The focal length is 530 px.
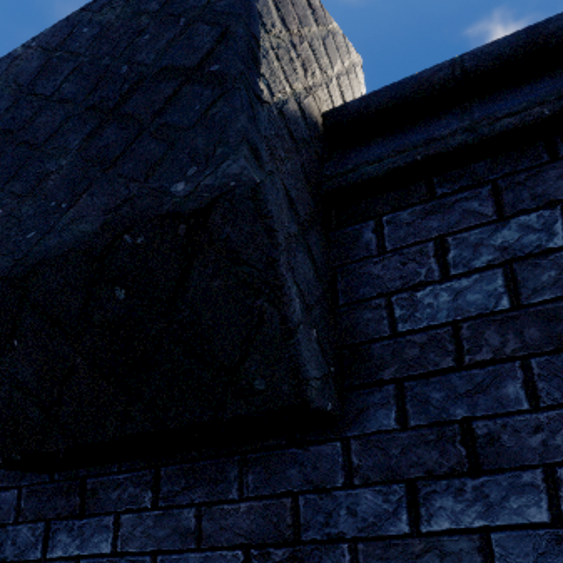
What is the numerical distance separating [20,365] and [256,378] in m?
0.95

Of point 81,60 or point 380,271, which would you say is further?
point 81,60

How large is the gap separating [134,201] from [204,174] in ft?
0.88

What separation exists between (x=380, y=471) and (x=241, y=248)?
77 cm

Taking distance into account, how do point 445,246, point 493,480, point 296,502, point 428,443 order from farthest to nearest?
point 445,246
point 296,502
point 428,443
point 493,480

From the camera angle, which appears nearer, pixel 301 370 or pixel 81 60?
pixel 301 370

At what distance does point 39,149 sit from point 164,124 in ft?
2.06

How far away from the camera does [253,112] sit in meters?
1.67

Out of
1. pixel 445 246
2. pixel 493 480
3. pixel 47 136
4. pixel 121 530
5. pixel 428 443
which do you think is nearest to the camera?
pixel 493 480

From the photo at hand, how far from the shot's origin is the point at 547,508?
4.14ft

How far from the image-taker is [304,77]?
215 centimetres

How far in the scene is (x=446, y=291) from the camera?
1.65m

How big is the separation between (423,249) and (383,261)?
137 mm

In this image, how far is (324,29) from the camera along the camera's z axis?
2.63 meters

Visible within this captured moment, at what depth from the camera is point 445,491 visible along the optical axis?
4.59ft

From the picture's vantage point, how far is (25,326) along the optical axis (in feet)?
6.31

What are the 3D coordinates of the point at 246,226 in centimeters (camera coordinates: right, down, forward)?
(-9, -15, 155)

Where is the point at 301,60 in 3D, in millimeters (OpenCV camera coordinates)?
(86, -818, 2169)

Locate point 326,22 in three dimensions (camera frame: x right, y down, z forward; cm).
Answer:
(22, -118, 269)

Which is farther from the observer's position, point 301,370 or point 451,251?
point 451,251

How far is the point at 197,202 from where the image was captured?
163cm

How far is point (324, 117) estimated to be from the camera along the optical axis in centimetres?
223

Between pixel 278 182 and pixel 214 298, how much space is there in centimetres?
39
